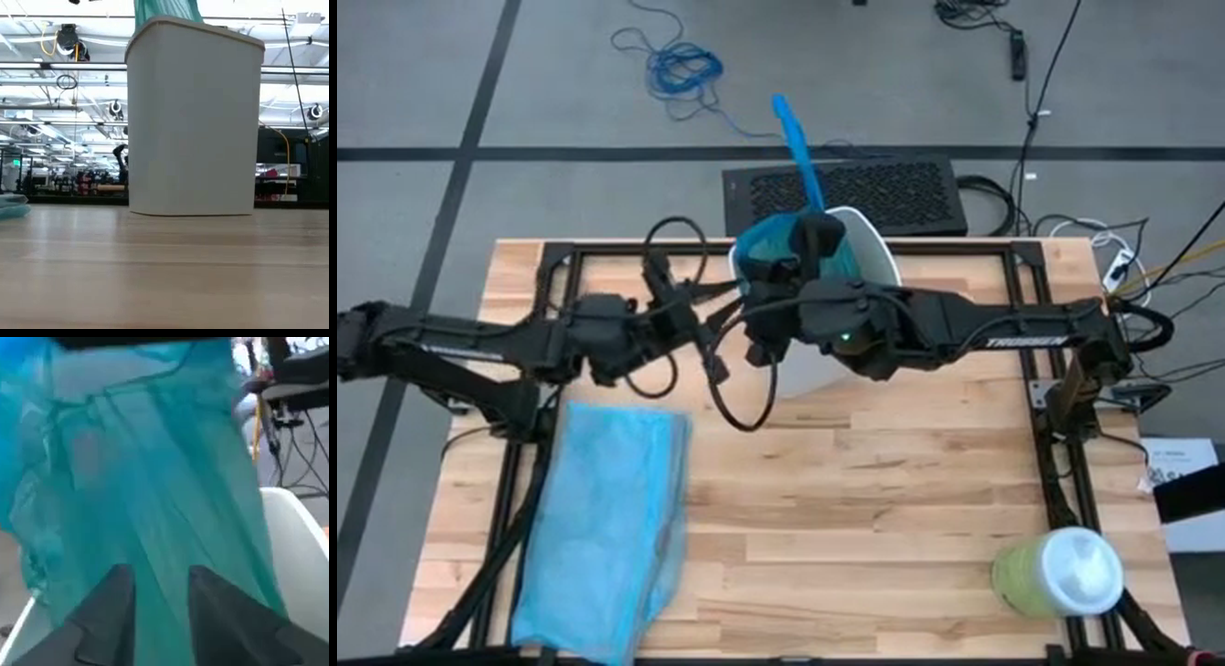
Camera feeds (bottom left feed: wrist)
Q1. how far apart the hanging bag @ [127, 495] and pixel [115, 406]
(in inches) Return JSON.
A1. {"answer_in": 1.1}

Q2. how far apart pixel [296, 354] and pixel [10, 605]
(in inches) Return JSON.
A2. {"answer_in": 89.3}

Q3. how far apart pixel [161, 380] and pixel [75, 523]
(in inches) Return JSON.
A3. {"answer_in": 2.0}

Q4. how far apart pixel [82, 626] and pixel [63, 523]
(in inches) Return JSON.
A4. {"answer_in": 2.8}

